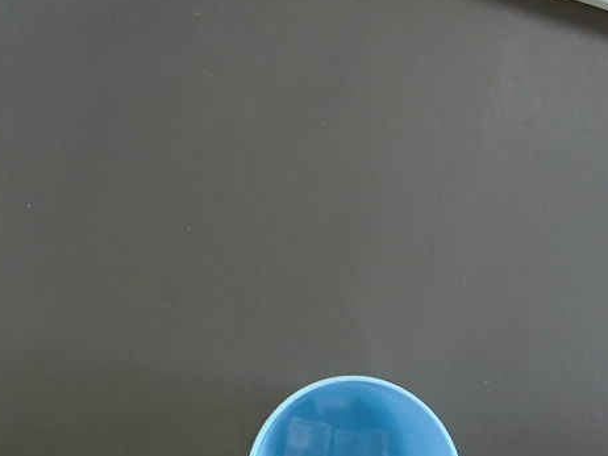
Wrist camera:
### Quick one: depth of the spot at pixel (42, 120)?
The depth is 321 millimetres.

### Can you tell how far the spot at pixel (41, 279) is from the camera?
Approximately 304 millimetres.

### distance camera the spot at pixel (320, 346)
303 millimetres or so.

